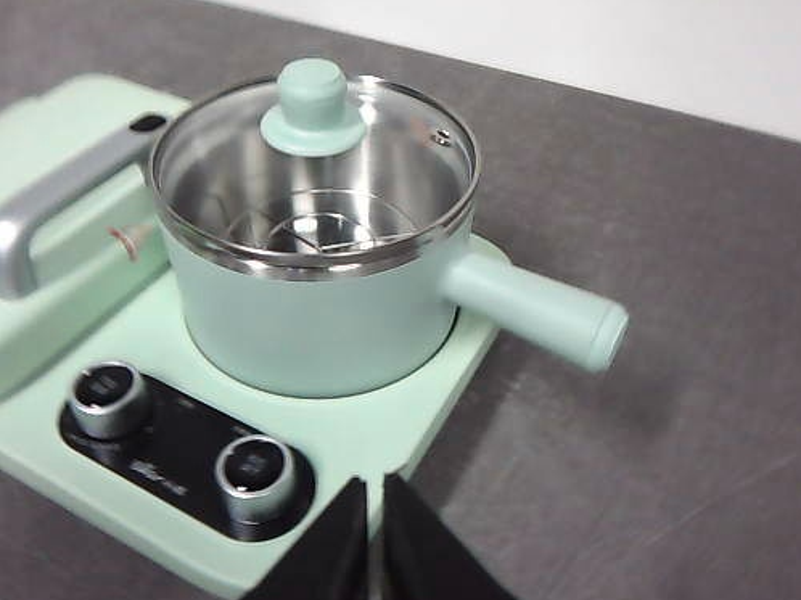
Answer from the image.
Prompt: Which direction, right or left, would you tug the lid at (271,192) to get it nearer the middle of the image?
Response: Right

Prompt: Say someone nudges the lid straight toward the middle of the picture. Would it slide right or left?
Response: Right

